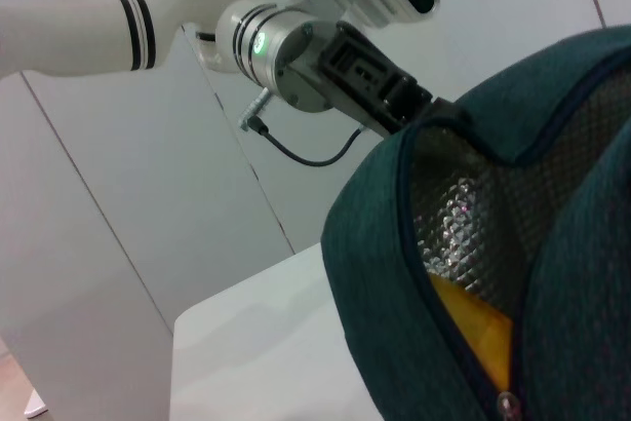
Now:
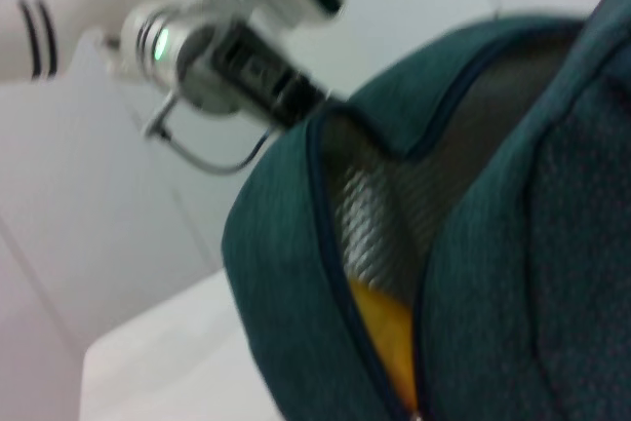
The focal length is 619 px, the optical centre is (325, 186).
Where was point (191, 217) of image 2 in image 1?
[268, 197]
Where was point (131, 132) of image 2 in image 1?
[215, 116]
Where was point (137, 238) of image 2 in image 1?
[218, 216]
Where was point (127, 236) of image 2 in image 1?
[208, 214]
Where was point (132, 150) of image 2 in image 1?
[215, 131]
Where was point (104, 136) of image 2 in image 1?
[188, 116]
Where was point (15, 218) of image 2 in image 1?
[106, 193]
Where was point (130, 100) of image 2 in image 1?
[214, 82]
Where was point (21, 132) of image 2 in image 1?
[112, 112]
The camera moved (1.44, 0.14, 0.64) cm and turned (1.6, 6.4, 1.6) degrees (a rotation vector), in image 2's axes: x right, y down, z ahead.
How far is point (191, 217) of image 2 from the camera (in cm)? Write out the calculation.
Match in image 1: (268, 197)
Lens distortion: small
Without the rotation = (268, 197) rotated by (-1.6, -6.4, -1.6) degrees = (198, 217)
Parallax in x = 198 - 191 = 7 px, too small to triangulate
Depth ≈ 145.0 cm
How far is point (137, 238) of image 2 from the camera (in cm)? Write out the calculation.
Match in image 1: (218, 216)
Lens distortion: small
Without the rotation = (218, 216) rotated by (-1.6, -6.4, -1.6) degrees = (146, 238)
Parallax in x = 146 - 137 = 9 px, too small to triangulate
Depth ≈ 143.3 cm
